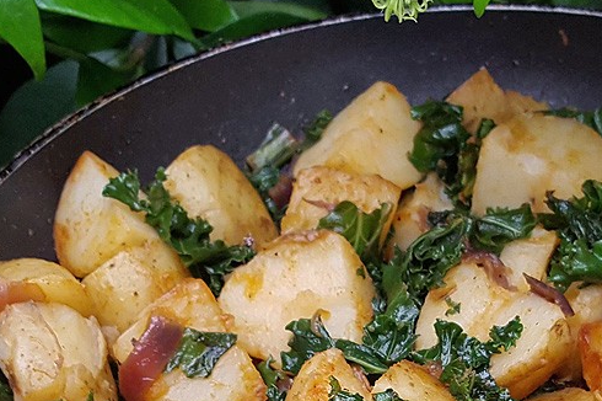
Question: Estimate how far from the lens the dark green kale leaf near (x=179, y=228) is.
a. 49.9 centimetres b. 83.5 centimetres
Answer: a

